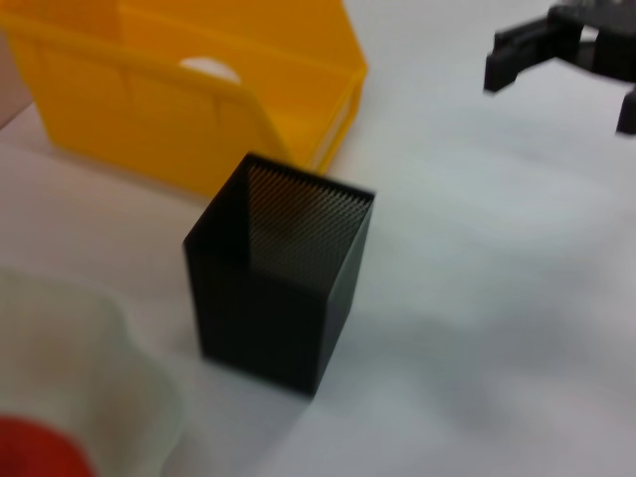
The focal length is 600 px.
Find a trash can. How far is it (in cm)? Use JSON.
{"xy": [199, 108], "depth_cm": 36.2}
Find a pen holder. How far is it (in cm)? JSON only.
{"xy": [278, 288], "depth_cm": 27.4}
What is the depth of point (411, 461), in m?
0.330
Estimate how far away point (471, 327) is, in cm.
39.0
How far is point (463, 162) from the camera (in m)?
0.501
